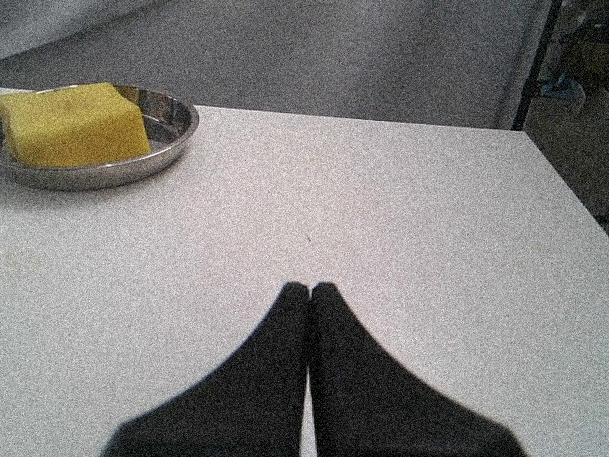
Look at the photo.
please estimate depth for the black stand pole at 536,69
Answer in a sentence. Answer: I'd estimate 114.2 cm.
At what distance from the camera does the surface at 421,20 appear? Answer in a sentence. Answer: Its depth is about 109.6 cm.
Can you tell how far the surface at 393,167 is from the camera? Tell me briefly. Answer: Somewhere near 56.0 cm.
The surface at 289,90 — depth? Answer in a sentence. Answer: It's roughly 117.1 cm from the lens.
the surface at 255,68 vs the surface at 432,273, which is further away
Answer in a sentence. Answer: That would be the surface at 255,68.
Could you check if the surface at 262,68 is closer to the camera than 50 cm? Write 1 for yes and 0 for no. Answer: 0
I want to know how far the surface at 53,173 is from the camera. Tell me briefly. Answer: 42.6 cm from the camera.
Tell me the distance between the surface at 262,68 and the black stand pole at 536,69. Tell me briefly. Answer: Around 66.2 cm.
